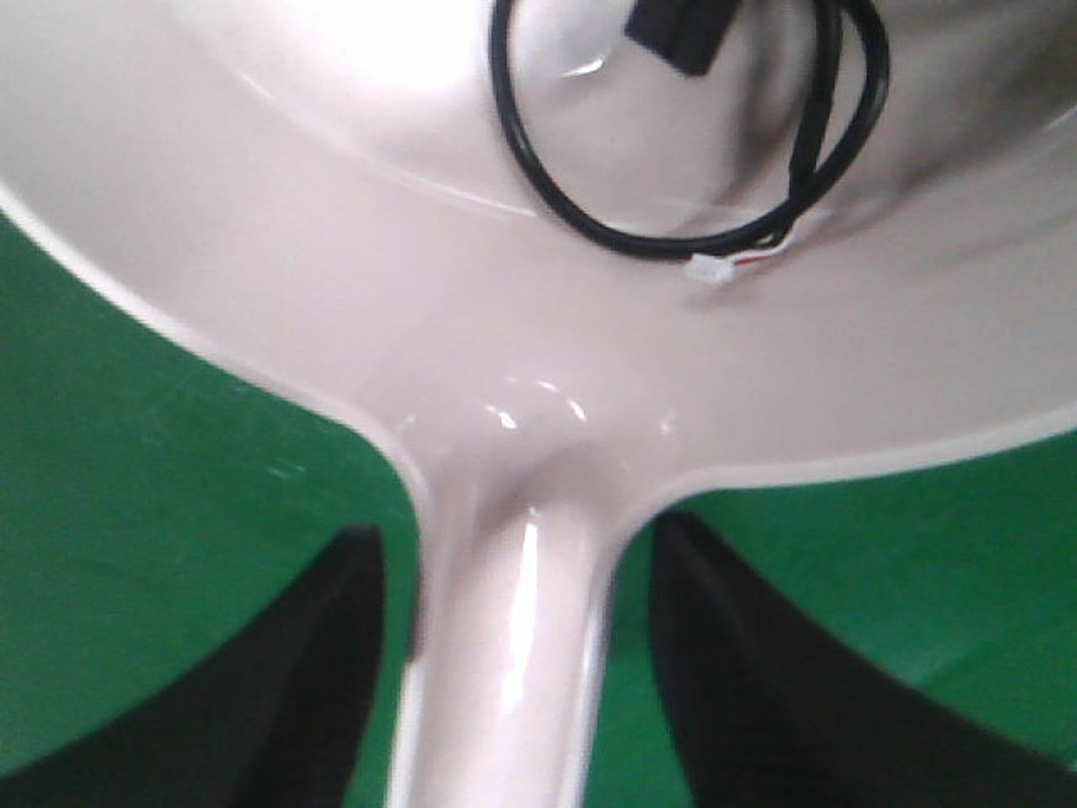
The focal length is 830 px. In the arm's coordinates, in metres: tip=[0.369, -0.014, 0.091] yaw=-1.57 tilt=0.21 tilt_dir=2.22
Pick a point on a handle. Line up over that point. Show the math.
Handle: pixel (507, 659)
Going straight down, the gripper lands at: (515, 576)
Gap right in the picture ≈ 0.000 m
Gap up in the picture ≈ -0.009 m
Picture right, in the arm's axes = (cos(yaw), sin(yaw)) = (cos(-1.57), sin(-1.57)) = (0.001, -1.000)
Picture up, in the arm's axes = (-sin(yaw), cos(yaw)) = (1.000, 0.001)
Move = gap right × picture right + gap up × picture up = 0.000 × (0.001, -1.000) + (-0.009) × (1.000, 0.001) = (-0.009, 0.000) m
Target = tip + move = (0.369, -0.014) + (-0.009, 0.000) = (0.360, -0.014) m
Distance to move = √((-0.009)² + 0.000²) = 0.009 m
Lined up before the move (within 0.02 m)? 0.009 < 0.02, so yes
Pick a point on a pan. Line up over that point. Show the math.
Pan: pixel (339, 253)
Going straight down, the gripper lands at: (515, 576)
Gap right in the picture ≈ -0.034 m
Gap up in the picture ≈ 0.035 m
Picture right, in the arm's axes = (cos(yaw), sin(yaw)) = (cos(-1.57), sin(-1.57)) = (0.001, -1.000)
Picture up, in the arm's axes = (-sin(yaw), cos(yaw)) = (1.000, 0.001)
Move = gap right × picture right + gap up × picture up = -0.034 × (0.001, -1.000) + 0.035 × (1.000, 0.001) = (0.035, 0.034) m
Target = tip + move = (0.369, -0.014) + (0.035, 0.034) = (0.404, 0.020) m
Distance to move = √(0.035² + 0.034²) = 0.049 m
Lined up before the move (within 0.02 m)? 0.049 ≥ 0.02, so no
